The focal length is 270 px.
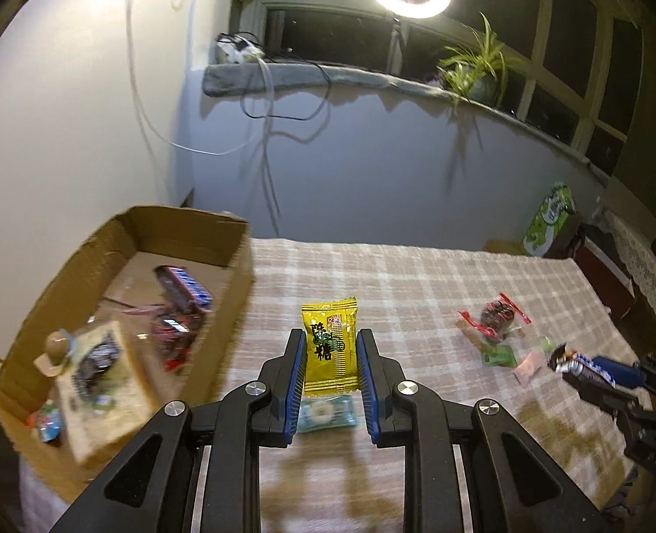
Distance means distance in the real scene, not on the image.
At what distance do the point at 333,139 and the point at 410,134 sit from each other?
0.196 meters

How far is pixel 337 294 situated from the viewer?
0.858 feet

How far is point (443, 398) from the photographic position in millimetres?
190

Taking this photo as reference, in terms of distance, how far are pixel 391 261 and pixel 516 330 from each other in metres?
0.174

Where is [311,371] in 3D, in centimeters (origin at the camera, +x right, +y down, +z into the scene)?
(-0.7, 4.7, 11.5)

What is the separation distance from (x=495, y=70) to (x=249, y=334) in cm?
82.6

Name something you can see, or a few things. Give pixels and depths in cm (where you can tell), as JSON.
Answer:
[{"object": "cardboard box", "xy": [230, 234], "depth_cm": 23.7}, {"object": "yellow candy packet", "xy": [329, 347], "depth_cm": 11.8}, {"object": "bench", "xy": [424, 283], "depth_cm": 28.8}, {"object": "pale blue wrapped sweet", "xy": [325, 412], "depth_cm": 17.4}, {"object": "flat beige packet", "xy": [101, 380]}]

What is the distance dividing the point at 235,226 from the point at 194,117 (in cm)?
49.6

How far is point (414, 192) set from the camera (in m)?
0.708

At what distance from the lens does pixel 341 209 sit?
0.730m

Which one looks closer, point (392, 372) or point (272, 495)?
point (392, 372)

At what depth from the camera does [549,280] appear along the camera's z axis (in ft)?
1.066

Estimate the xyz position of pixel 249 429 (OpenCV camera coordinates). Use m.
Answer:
(-0.022, 0.045, 0.063)

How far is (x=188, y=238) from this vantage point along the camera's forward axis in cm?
25.0

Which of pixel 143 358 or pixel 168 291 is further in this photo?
pixel 168 291

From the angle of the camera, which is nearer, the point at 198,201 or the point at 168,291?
the point at 168,291

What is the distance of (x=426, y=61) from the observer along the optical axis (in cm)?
69.0

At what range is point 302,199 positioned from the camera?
70.3 cm
